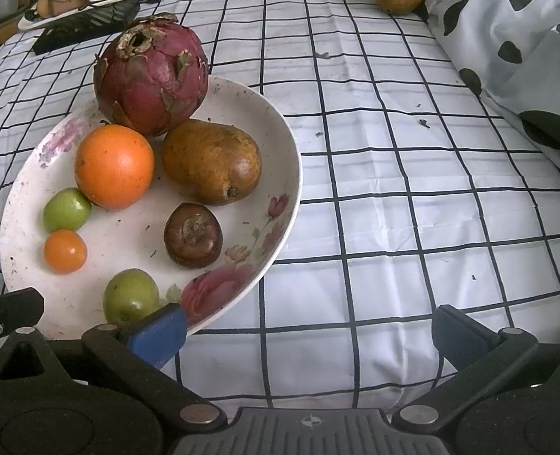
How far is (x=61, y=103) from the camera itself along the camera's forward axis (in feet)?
1.01

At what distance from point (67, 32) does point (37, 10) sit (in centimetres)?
12.8

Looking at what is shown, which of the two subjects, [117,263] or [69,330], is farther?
[117,263]

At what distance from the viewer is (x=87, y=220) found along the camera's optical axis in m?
0.23

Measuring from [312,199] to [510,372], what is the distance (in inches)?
6.86

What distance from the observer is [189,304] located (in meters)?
0.19

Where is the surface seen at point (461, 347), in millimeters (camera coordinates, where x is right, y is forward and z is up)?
(53, 98, -36)

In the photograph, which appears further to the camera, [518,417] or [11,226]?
[11,226]

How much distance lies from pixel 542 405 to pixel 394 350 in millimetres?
135

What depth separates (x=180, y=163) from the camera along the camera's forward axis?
0.20 metres

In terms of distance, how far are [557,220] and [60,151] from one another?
36.3cm

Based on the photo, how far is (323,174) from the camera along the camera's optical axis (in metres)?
0.24

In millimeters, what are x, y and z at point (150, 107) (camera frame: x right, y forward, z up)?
(-76, 198, 68)

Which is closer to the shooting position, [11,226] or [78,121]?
[11,226]

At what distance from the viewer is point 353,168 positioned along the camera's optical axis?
0.24m

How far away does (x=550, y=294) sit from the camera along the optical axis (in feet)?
0.60

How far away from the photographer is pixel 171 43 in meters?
0.19

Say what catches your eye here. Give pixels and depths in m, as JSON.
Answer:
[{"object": "plate", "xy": [23, 189], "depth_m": 0.218}, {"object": "large smooth orange", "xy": [114, 165], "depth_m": 0.194}, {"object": "gridded sheet", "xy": [365, 179], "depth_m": 0.232}, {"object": "smooth green round fruit", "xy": [132, 295], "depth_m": 0.167}, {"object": "dark brown wrinkled fruit", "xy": [193, 235], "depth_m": 0.194}]
